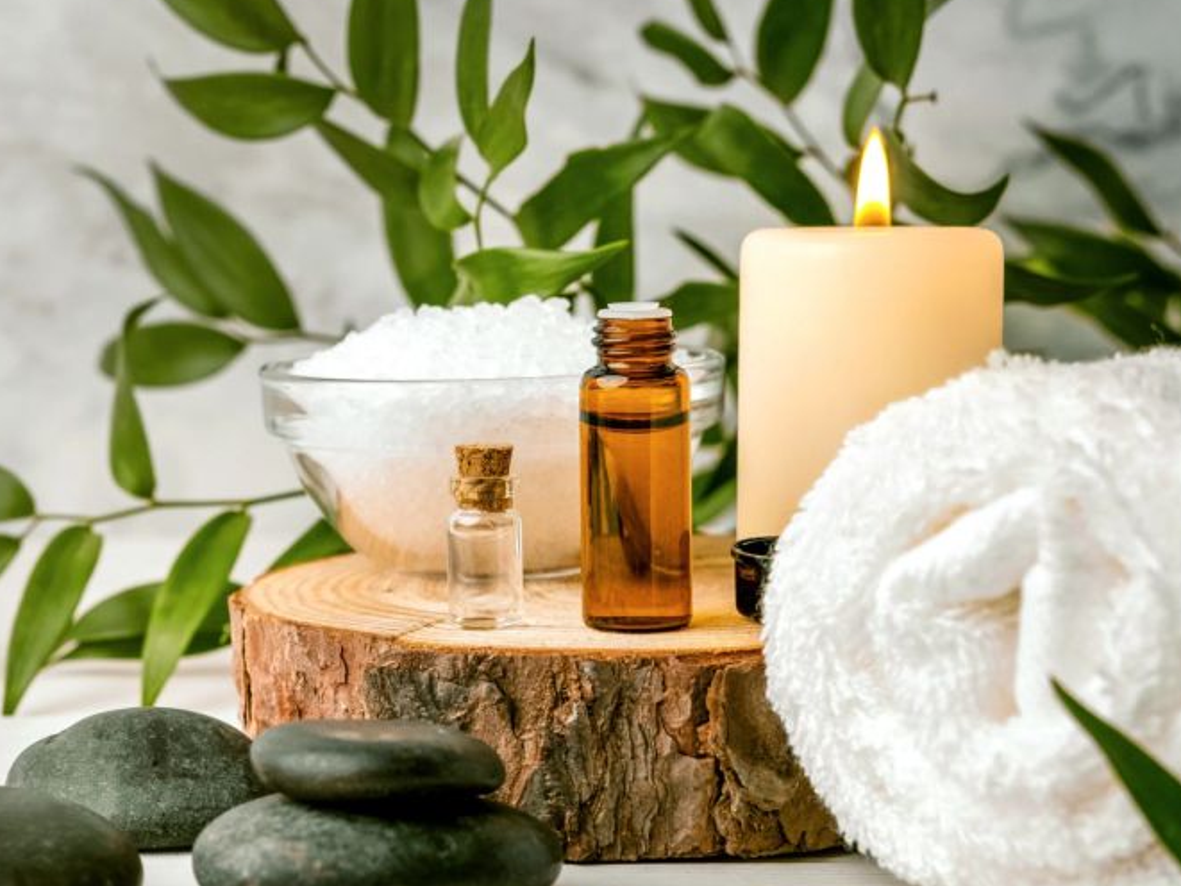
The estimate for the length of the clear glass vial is 4.2 centimetres.
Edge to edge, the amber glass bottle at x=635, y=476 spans 2.3 centimetres.
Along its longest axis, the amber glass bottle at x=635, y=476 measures 7.2 centimetres.
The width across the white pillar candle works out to 6.6 centimetres.
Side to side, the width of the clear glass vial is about 1.7 centimetres.
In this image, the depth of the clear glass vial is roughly 67.8 centimetres.
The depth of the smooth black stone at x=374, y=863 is 58.4 centimetres.
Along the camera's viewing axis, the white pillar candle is 66.2 centimetres out.
